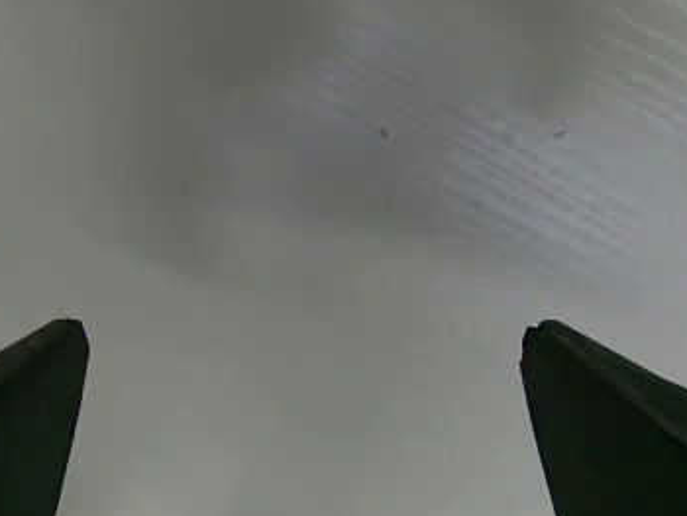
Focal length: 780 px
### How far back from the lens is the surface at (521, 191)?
189 millimeters

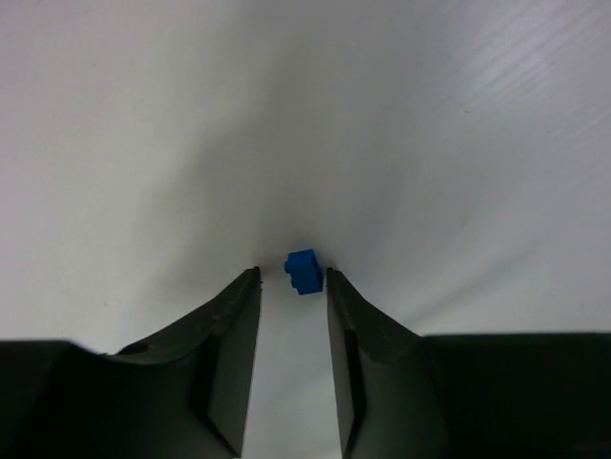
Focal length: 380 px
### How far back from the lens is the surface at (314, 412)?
208 millimeters

